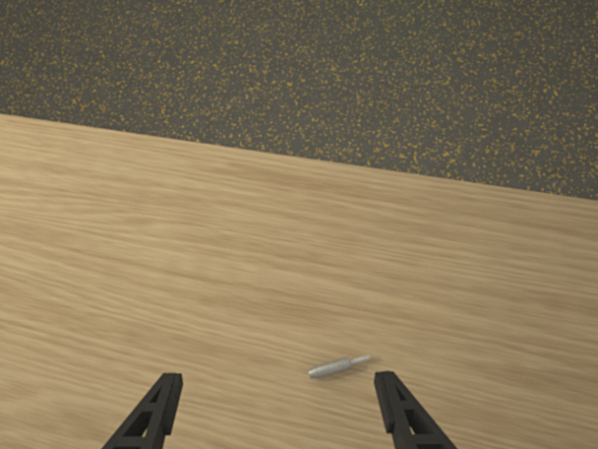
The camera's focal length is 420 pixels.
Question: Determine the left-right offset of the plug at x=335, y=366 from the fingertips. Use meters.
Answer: Right: 0.045 m.

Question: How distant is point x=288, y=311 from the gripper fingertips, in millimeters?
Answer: 216 mm.

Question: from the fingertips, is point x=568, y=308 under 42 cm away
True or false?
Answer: True.

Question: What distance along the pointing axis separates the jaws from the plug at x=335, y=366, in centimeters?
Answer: 13.5 cm.

